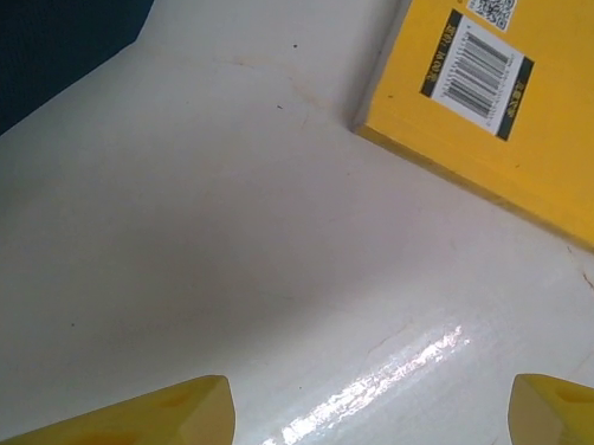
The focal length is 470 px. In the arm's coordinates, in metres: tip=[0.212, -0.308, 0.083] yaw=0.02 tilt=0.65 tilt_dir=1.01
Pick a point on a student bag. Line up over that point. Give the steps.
Student bag: pixel (56, 25)
Where the gripper would land: (295, 345)
Offset right in the picture ≈ -0.064 m
Offset up in the picture ≈ 0.084 m
Picture right, in the arm's axes = (cos(yaw), sin(yaw)) = (cos(0.02), sin(0.02)) = (1.000, 0.020)
Picture up, in the arm's axes = (-sin(yaw), cos(yaw)) = (-0.020, 1.000)
Move = offset right * picture right + offset up * picture up = -0.064 * (1.000, 0.020) + 0.084 * (-0.020, 1.000) = (-0.066, 0.083) m
Target = tip + move = (0.212, -0.308) + (-0.066, 0.083) = (0.146, -0.225) m
Distance to move = sqrt((-0.066)^2 + 0.083^2) = 0.106 m
Lined up to begin with (within 0.02 m)? 0.106 >= 0.02, so no
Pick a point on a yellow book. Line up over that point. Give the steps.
Yellow book: pixel (588, 97)
Where the gripper would land: (295, 345)
Offset right in the picture ≈ 0.119 m
Offset up in the picture ≈ 0.093 m
Picture right, in the arm's axes = (cos(yaw), sin(yaw)) = (cos(0.02), sin(0.02)) = (1.000, 0.020)
Picture up, in the arm's axes = (-sin(yaw), cos(yaw)) = (-0.020, 1.000)
Move = offset right * picture right + offset up * picture up = 0.119 * (1.000, 0.020) + 0.093 * (-0.020, 1.000) = (0.117, 0.095) m
Target = tip + move = (0.212, -0.308) + (0.117, 0.095) = (0.329, -0.213) m
Distance to move = sqrt(0.117^2 + 0.095^2) = 0.151 m
Lined up to begin with (within 0.02 m)? 0.151 >= 0.02, so no
